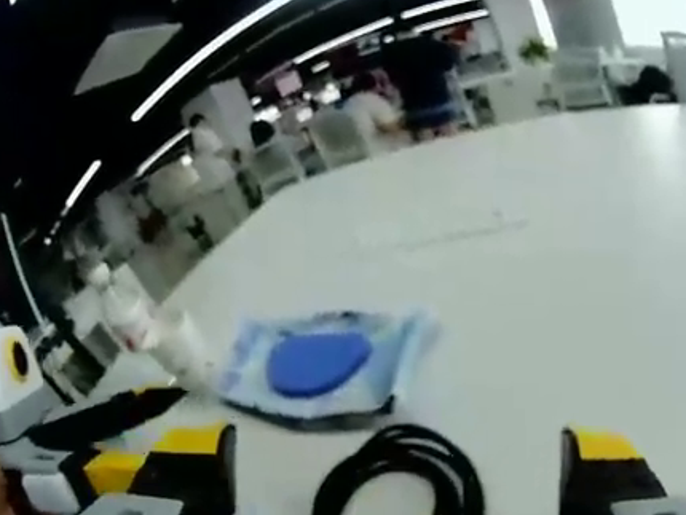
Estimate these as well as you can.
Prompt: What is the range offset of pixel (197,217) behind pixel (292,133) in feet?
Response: about 4.1 feet

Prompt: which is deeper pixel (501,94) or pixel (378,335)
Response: pixel (501,94)

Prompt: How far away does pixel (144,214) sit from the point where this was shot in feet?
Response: about 16.5 feet

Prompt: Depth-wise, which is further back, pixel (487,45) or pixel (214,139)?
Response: pixel (487,45)

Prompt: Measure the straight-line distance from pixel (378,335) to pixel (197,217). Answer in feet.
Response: about 14.7 feet

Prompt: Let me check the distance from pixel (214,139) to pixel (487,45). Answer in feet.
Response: about 13.8 feet

